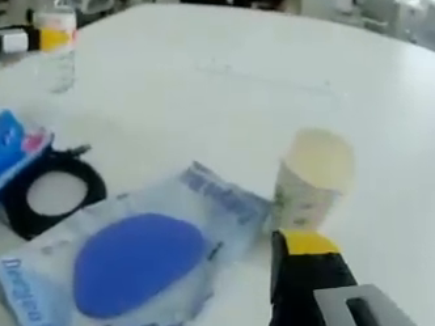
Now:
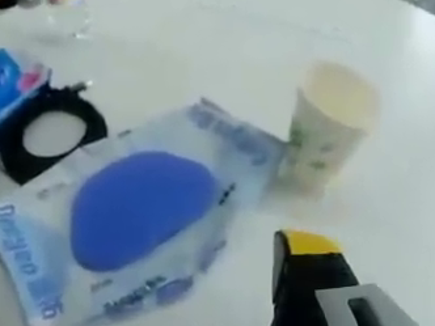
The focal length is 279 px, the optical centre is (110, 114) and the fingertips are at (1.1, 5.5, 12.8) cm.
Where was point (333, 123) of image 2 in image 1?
[311, 187]
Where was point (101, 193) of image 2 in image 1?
[101, 249]
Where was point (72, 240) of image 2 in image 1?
[74, 291]
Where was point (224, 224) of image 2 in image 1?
[213, 277]
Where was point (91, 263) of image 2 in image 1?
[91, 311]
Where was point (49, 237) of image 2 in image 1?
[53, 288]
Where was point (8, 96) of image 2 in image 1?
[14, 156]
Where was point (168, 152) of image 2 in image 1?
[162, 214]
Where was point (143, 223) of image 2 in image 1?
[139, 276]
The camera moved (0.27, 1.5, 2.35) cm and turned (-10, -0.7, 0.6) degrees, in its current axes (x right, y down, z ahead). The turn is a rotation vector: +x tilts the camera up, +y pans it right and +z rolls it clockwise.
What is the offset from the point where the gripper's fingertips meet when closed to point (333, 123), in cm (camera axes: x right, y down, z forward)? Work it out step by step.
In image 1: (311, 187)
Lens distortion: too large to triangulate
Depth by eye ≈ 12.5 cm
Right of the camera ≈ 13.1 cm
Down from the camera ≈ 0.6 cm
From the fingertips = (right, down, depth) - fingertips = (13.1, 0.6, 12.5) - (1.1, 5.5, 12.8) = (12.0, -4.9, -0.3) cm
Would the fingertips close on that exact spot? no
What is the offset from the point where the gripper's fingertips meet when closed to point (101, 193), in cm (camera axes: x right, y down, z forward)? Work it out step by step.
In image 1: (101, 249)
Lens distortion: too large to triangulate
Depth by eye ≈ 19.5 cm
Right of the camera ≈ -0.6 cm
Down from the camera ≈ 5.7 cm
From the fingertips = (right, down, depth) - fingertips = (-0.6, 5.7, 19.5) - (1.1, 5.5, 12.8) = (-1.7, 0.2, 6.7) cm
Would the fingertips close on that exact spot? no
